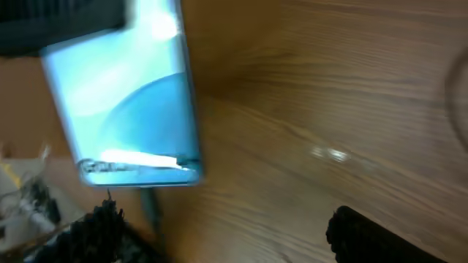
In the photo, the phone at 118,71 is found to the left of the gripper.
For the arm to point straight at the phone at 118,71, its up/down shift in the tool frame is 4.9 cm up.
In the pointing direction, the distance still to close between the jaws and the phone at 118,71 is 4.6 cm.
